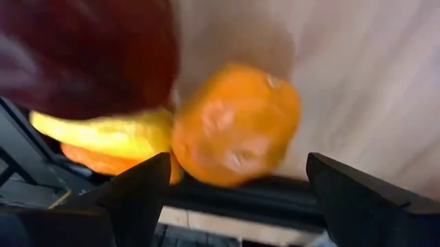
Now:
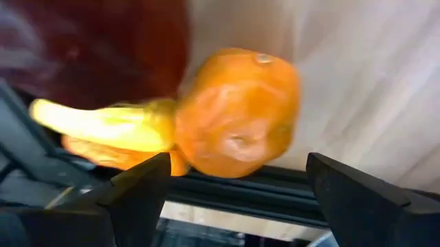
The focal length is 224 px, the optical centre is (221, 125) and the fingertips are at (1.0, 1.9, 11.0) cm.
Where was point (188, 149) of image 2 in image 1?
[185, 158]
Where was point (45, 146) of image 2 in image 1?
[43, 153]
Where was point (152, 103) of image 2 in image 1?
[145, 115]
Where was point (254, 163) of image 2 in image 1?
[251, 175]
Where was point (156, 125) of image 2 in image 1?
[150, 135]
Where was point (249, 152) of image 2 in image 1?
[248, 165]
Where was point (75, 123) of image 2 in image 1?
[72, 132]
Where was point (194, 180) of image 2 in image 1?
[191, 188]
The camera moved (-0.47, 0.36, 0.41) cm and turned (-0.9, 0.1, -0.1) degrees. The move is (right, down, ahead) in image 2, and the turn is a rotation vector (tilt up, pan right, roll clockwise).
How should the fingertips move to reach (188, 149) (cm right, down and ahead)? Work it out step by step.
In image 1: (185, 158)
Lens distortion: small
Without the rotation = (185, 158) rotated by (0.9, -0.1, 0.1) degrees = (185, 154)
Disparity in y = 154 − 149 = 5 px, too small to triangulate
Estimated depth ≈ 13.2 cm
Right of the camera = (x − centre x) × depth ÷ focal length = (188 − 221) × 13.2 ÷ 224 = -1.9 cm
Down from the camera = (y − centre y) × depth ÷ focal length = (149 − 125) × 13.2 ÷ 224 = 1.4 cm
From the fingertips = (right, down, depth) − fingertips = (-1.9, 1.4, 13.2) − (1.0, 1.9, 11.0) = (-2.9, -0.5, 2.2) cm
Between the fingers? no
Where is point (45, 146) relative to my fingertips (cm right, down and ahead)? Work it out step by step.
In image 1: (43, 153)
Lens distortion: small
Without the rotation = (43, 153) rotated by (0.9, -0.1, 0.1) degrees = (43, 149)
Disparity in y = 149 − 146 = 3 px, too small to triangulate
Estimated depth ≈ 21.4 cm
Right of the camera ≈ -17.1 cm
Down from the camera ≈ 2.1 cm
From the fingertips = (right, down, depth) − fingertips = (-17.1, 2.1, 21.4) − (1.0, 1.9, 11.0) = (-18.1, 0.2, 10.4) cm
Between the fingers? no
